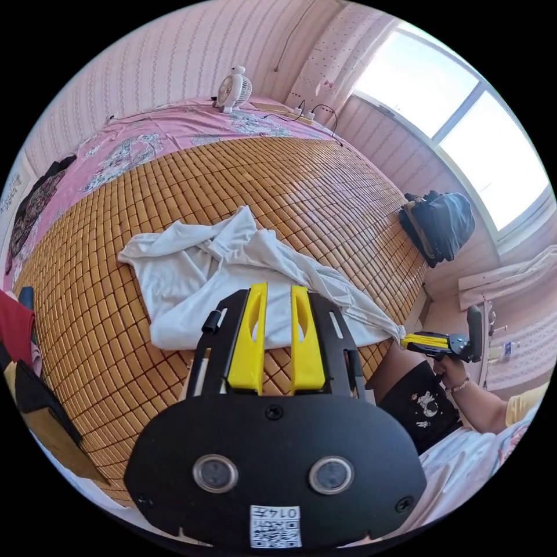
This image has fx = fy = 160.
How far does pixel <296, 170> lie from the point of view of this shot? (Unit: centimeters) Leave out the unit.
46.0
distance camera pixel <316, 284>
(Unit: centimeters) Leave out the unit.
32.0
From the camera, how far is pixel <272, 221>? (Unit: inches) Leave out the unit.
13.9
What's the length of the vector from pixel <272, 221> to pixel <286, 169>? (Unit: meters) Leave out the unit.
0.249
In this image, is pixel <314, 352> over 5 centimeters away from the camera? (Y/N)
Y.
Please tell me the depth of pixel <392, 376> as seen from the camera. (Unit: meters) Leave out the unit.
0.325
